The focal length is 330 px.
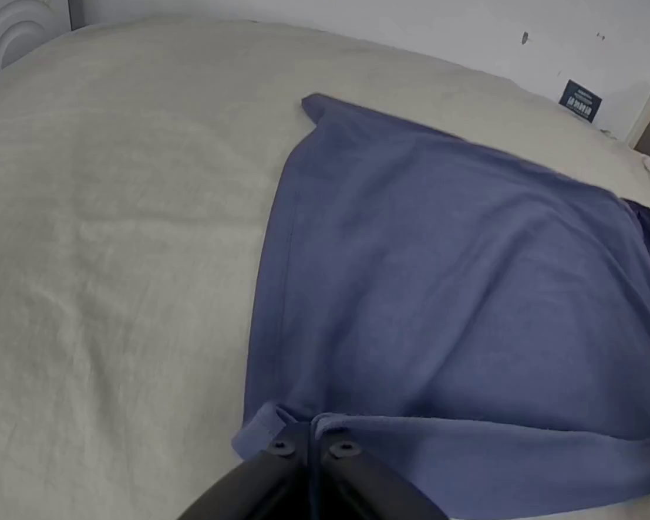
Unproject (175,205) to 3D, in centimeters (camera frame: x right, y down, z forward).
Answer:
(-12.3, -4.7, 25.6)

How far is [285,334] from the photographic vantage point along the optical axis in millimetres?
199

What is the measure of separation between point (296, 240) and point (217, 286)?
6.9 centimetres

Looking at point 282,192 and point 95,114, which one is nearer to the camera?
point 282,192

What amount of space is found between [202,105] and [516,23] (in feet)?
3.432

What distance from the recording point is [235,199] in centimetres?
27.1

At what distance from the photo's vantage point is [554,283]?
0.916ft

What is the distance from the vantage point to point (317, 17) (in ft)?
2.911

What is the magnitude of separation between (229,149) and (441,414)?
0.297 m

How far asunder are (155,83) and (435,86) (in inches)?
19.93

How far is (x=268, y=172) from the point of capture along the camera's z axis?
30.0cm

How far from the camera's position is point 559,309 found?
259 millimetres

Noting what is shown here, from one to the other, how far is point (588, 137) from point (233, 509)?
108.0 centimetres

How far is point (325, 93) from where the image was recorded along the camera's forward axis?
445 mm

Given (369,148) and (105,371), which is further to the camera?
(369,148)

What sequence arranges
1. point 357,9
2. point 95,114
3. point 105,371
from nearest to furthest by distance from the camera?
1. point 105,371
2. point 95,114
3. point 357,9

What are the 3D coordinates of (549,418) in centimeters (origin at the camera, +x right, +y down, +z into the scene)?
(16.2, 11.0, 18.5)

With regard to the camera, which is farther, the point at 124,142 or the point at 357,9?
the point at 357,9

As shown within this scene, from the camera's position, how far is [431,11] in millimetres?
823

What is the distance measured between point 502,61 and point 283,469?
49.11 inches

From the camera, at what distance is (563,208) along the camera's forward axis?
0.378m

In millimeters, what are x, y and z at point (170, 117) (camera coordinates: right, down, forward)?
(-182, -173, 348)

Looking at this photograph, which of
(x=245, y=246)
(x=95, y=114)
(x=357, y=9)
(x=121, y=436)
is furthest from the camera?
(x=357, y=9)
